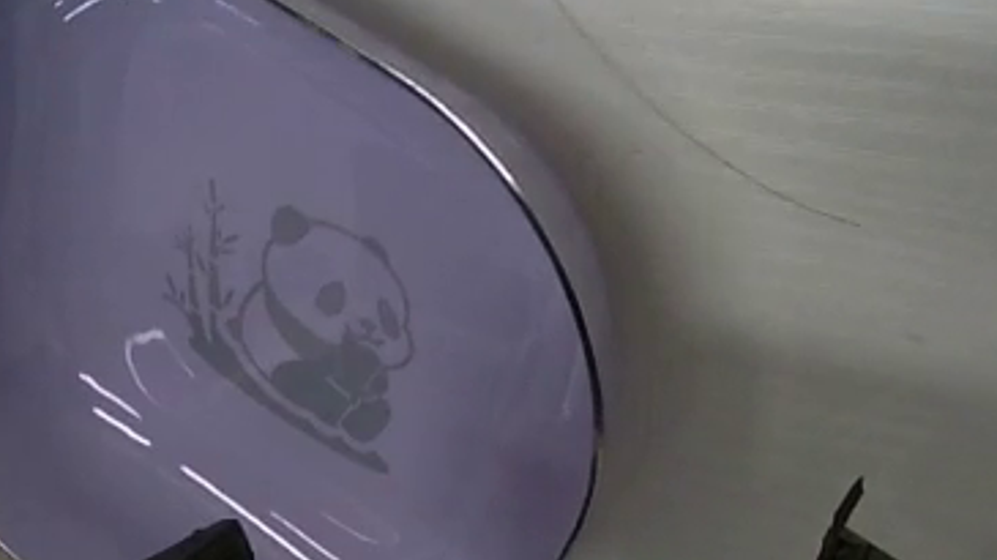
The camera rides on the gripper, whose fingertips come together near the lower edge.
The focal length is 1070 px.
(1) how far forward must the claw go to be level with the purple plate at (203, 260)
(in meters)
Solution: Around 0.075 meters.
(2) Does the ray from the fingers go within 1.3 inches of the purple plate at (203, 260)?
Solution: No.
